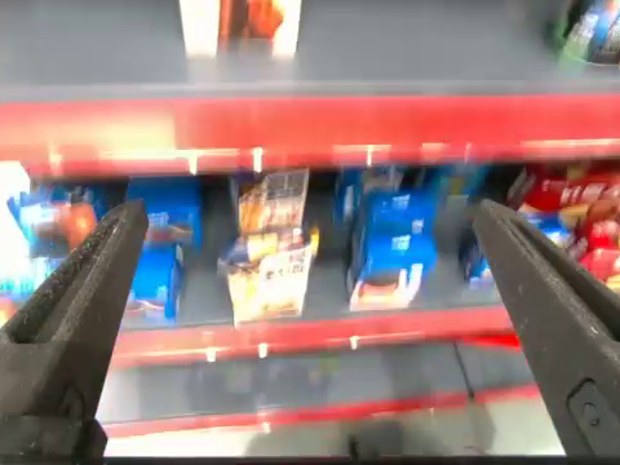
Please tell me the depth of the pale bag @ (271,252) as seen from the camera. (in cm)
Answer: 51.5 cm from the camera.
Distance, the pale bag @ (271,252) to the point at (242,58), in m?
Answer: Approximately 0.258 m.
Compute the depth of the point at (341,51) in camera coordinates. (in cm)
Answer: Roughly 32.7 cm from the viewpoint.
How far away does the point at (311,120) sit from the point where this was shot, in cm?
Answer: It's 30.0 cm away.
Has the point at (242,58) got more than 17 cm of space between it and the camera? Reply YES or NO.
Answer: YES
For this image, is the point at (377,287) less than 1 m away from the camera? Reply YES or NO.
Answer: YES
